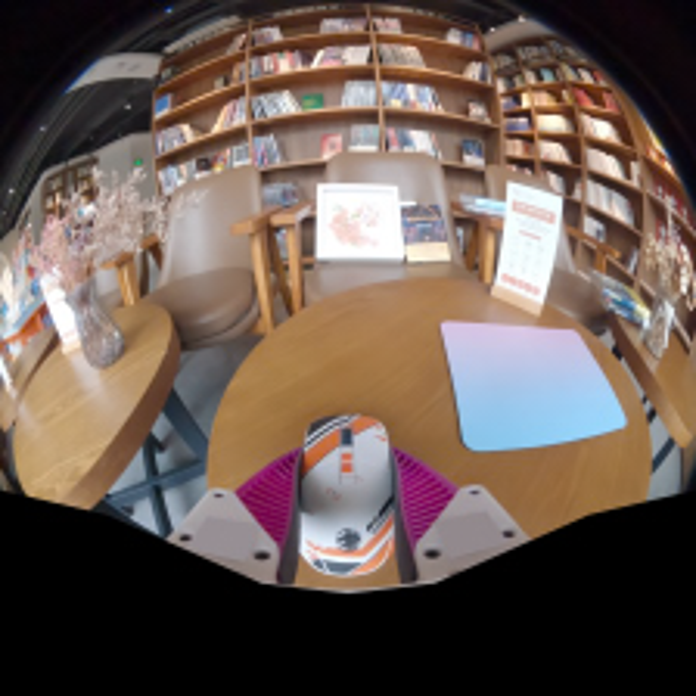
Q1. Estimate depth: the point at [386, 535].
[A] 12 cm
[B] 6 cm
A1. A

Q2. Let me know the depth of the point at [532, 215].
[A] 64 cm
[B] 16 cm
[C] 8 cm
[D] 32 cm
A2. D

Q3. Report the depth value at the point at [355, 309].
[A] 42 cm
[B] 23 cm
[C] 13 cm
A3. A

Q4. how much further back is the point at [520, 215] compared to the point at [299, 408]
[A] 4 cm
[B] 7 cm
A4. B

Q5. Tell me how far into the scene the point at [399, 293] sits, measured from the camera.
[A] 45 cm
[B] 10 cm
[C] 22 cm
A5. A

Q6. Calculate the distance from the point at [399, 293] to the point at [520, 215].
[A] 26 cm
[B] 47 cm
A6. A

